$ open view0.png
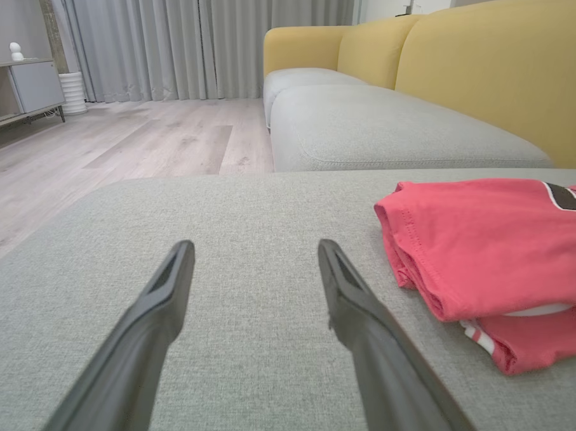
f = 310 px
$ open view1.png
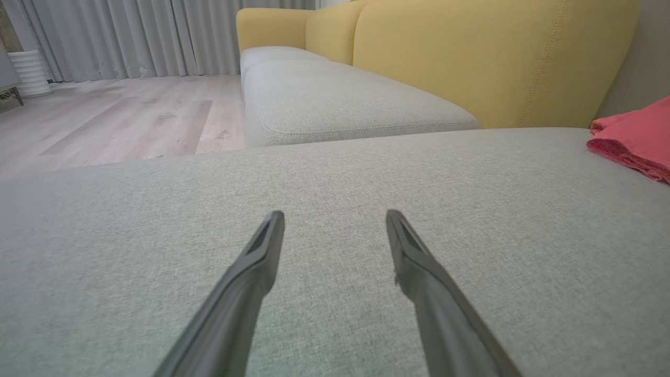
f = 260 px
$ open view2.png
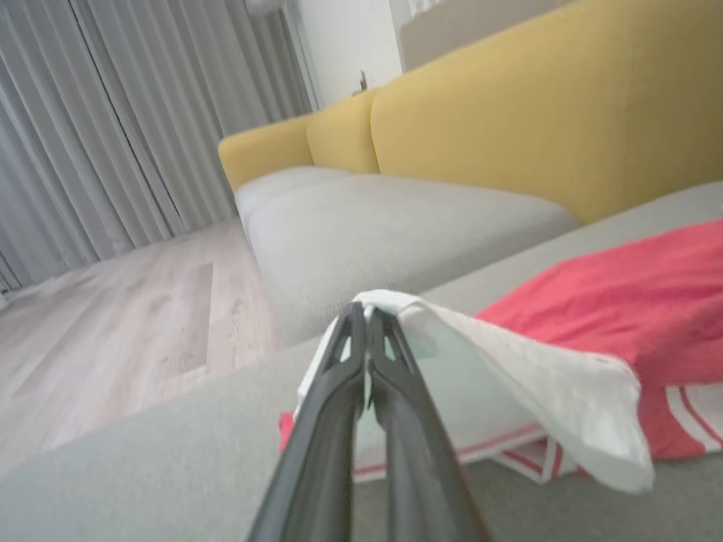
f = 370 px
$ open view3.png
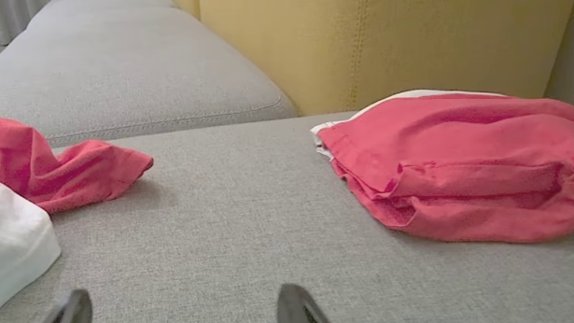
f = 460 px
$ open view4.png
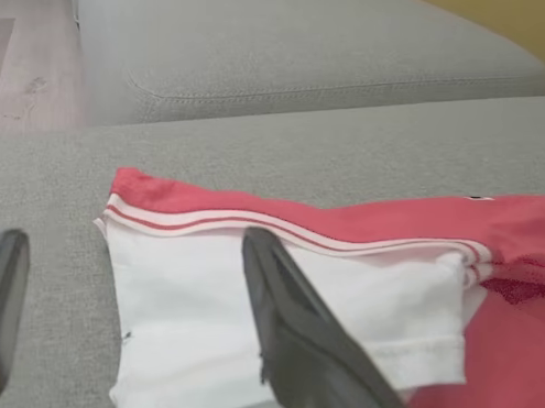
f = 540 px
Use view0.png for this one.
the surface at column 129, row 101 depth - 11 ft
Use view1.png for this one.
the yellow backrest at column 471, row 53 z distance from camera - 2 ft
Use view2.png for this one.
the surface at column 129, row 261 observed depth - 9 ft
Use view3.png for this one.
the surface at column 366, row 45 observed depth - 2 ft
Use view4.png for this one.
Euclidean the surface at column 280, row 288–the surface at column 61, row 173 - 1 ft
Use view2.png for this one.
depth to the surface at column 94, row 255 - 10 ft
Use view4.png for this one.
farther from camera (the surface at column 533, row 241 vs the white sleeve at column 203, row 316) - The surface at column 533, row 241
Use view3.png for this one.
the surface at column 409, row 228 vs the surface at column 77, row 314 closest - The surface at column 77, row 314
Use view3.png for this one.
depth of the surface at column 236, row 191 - 1 ft
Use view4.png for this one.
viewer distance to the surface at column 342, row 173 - 1 ft
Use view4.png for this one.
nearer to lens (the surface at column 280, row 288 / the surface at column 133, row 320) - The surface at column 280, row 288
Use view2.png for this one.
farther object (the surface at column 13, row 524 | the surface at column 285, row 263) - The surface at column 285, row 263
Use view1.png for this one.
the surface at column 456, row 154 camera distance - 1 ft
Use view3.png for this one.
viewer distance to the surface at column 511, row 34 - 2 ft
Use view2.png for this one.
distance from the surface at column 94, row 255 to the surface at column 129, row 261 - 2 ft
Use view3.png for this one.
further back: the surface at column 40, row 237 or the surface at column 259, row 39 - The surface at column 259, row 39
